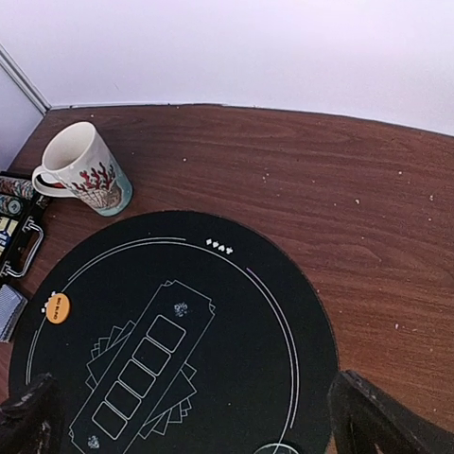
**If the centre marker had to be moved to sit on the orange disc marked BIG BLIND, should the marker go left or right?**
Left.

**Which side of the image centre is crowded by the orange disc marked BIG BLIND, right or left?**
Left.

